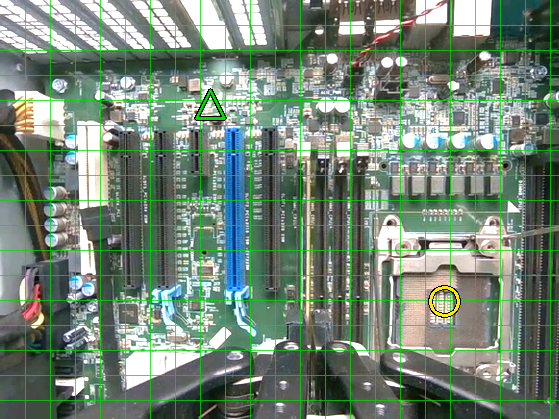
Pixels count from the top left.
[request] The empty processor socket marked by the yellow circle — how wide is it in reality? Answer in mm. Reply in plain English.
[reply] Looks like 50 mm.
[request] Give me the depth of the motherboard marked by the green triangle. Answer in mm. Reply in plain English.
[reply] The camera is 197 mm from the motherboard marked by the green triangle.
